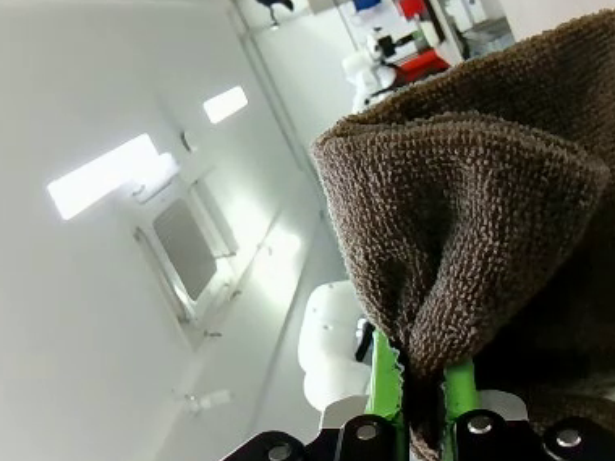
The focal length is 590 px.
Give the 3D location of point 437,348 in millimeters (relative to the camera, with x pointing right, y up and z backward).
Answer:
(28, -25, -122)

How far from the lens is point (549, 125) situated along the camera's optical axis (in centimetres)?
13.3

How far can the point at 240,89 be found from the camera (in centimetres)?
490.3

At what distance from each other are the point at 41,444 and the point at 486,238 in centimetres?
209.1

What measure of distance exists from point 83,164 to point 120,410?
112.7 cm

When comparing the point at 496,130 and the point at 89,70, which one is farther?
the point at 89,70

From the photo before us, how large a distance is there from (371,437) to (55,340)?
7.317 feet

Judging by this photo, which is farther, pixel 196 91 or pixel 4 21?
pixel 196 91

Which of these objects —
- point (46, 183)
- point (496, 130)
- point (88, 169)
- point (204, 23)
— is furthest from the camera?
point (204, 23)

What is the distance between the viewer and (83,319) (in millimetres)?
2265

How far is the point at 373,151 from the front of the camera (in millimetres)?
127

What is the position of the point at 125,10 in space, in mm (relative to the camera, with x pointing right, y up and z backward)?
(-1170, 1396, -3473)

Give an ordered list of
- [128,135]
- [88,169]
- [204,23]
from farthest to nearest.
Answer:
[204,23] → [128,135] → [88,169]

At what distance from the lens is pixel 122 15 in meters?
3.413

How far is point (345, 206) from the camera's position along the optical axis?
135mm

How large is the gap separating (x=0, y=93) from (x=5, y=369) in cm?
114.9

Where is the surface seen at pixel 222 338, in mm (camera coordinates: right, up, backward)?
(-470, -605, -3220)

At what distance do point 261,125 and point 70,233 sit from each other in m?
2.950

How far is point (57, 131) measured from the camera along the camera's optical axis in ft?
8.165

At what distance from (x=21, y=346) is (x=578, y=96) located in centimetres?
212.8

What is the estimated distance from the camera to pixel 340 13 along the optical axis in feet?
17.130

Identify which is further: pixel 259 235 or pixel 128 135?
pixel 259 235

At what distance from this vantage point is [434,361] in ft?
0.401
